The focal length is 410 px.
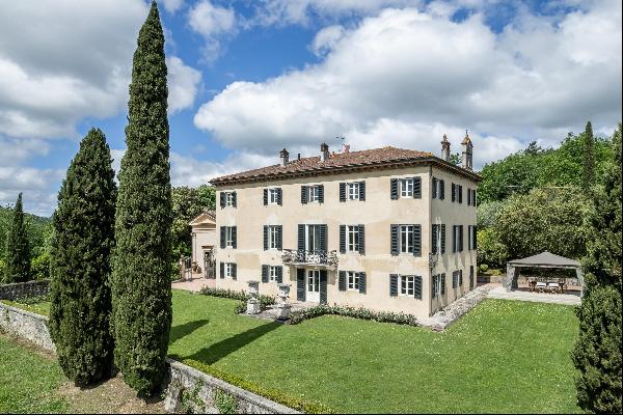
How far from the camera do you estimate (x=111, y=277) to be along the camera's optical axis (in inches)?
572

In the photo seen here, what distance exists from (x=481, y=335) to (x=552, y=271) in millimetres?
19215

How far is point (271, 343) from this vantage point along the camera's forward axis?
18.5m

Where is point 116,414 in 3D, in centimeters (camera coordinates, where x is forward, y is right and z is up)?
(1278, -608, -647)

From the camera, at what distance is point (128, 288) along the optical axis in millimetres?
13750

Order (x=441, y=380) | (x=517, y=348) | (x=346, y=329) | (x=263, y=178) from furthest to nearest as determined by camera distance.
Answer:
(x=263, y=178) > (x=346, y=329) > (x=517, y=348) > (x=441, y=380)

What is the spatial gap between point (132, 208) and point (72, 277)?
3758 millimetres

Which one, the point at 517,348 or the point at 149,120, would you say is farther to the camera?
the point at 517,348

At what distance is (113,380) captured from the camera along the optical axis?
1523 centimetres

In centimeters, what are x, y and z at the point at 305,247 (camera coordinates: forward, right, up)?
(2786, -39, -272)

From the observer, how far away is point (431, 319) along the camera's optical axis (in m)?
22.5

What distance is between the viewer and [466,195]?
97.8 ft

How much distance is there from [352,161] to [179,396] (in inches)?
699

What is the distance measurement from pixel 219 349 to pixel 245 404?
7.52m

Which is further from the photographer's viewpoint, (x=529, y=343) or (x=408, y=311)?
(x=408, y=311)

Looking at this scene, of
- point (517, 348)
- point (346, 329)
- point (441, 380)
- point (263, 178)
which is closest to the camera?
point (441, 380)

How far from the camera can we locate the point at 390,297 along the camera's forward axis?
24.3 meters

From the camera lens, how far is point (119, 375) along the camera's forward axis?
50.5 feet

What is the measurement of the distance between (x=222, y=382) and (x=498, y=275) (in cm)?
3079

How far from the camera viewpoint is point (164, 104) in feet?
48.9

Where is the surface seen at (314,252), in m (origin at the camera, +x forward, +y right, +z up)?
(27.31, 0.17, -3.01)

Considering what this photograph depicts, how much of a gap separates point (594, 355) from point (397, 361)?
7239mm

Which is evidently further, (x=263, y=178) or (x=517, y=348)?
(x=263, y=178)
